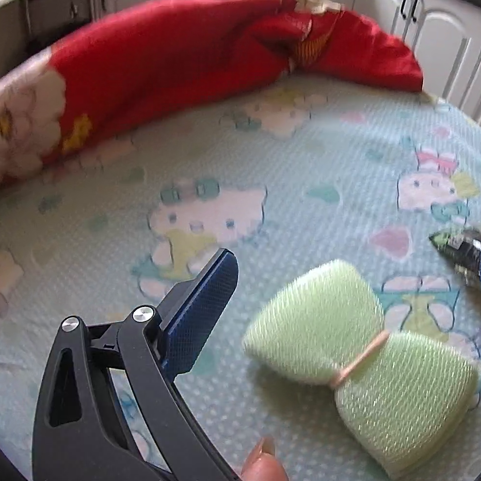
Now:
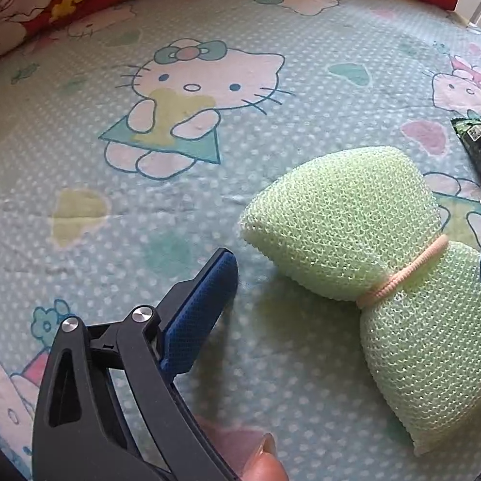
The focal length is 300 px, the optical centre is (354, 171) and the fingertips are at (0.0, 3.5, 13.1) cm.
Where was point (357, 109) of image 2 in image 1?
[330, 229]
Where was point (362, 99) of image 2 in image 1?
[335, 218]
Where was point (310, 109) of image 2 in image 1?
[291, 236]
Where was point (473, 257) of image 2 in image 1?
[411, 343]
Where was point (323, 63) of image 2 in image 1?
[299, 188]
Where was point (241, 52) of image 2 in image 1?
[231, 188]
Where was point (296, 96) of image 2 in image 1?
[280, 226]
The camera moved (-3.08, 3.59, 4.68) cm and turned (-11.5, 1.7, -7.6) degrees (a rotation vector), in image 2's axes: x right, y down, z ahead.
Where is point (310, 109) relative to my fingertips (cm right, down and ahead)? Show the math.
Match in image 1: (291, 236)
Lens distortion: too large to triangulate
Estimated depth ≈ 17.6 cm
Right of the camera = (x − centre x) × depth / focal length = (310 − 354) × 17.6 / 300 = -2.6 cm
Down from the camera = (y − centre y) × depth / focal length = (109 − 171) × 17.6 / 300 = -3.6 cm
Offset = (right, down, depth) − fingertips = (-2.6, -3.6, 17.6) − (0.0, 3.5, 13.1) = (-2.6, -7.1, 4.5) cm
Between the fingers? no
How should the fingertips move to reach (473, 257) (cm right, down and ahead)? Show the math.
Match in image 1: (411, 343)
Lens distortion: significant, but it mostly cancels in the depth
With the camera's turn undone = (411, 343) rotated by (11.5, -1.7, 7.6) degrees = (380, 275)
Parallax in x = 380 − 473 = -93 px
Pixels from centre = 380 − 354 = 26 px
Depth = (focal length × move right − pixels from centre × move ahead) / parallax = (300 × (-3.08) − 26 × 4.68) / (-93) = (-924 − 121.68) / (-93) = -1045.68 / (-93) = 11.2 cm
Right of the camera ≈ 4.9 cm
Down from the camera ≈ 3.5 cm
Offset = (right, down, depth) − fingertips = (4.9, 3.5, 11.2) − (0.0, 3.5, 13.1) = (4.9, 0.0, -1.9) cm
Between the fingers? maybe
